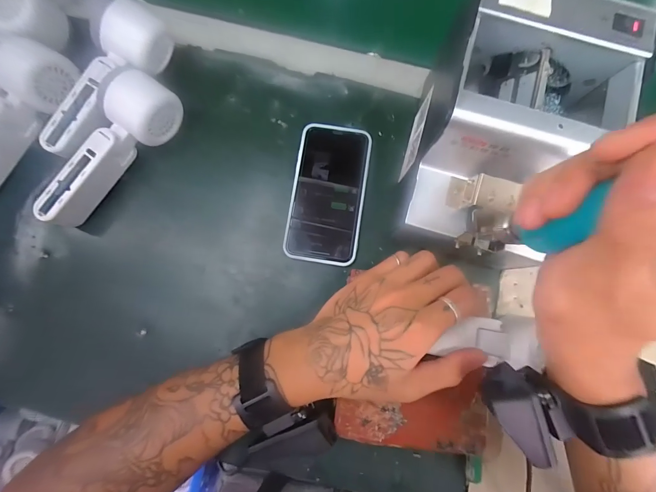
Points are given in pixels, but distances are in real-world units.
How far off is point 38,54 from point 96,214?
0.493 feet

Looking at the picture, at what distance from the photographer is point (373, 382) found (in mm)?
243

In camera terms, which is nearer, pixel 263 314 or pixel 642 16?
pixel 642 16

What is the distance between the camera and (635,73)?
22.7cm

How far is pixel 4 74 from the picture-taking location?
30.8 cm

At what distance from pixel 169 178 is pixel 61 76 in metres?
0.13

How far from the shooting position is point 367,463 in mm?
313

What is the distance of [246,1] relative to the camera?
464mm

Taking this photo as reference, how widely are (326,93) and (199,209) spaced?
0.613 feet

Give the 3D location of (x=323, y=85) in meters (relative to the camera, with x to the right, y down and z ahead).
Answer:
(-0.005, -0.178, 0.369)

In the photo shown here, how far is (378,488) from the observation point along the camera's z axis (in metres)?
0.32

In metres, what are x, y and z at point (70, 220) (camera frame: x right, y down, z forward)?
(-0.248, -0.025, 0.322)

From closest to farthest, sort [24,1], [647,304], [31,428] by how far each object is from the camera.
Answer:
[647,304] → [24,1] → [31,428]

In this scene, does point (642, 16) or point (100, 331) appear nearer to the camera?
point (642, 16)

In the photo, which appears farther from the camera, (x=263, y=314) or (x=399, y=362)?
(x=263, y=314)

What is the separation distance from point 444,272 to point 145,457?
26.1 centimetres

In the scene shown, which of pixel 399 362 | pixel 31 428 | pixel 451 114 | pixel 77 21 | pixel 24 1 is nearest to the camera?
pixel 451 114

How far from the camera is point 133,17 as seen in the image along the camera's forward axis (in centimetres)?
31.7

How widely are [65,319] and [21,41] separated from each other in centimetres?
26.3

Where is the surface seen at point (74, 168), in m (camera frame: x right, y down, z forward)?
(-0.235, -0.072, 0.309)

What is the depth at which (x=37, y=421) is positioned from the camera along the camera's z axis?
2.161 ft

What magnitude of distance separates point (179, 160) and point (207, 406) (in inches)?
9.32

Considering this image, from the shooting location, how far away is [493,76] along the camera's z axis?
0.30 meters
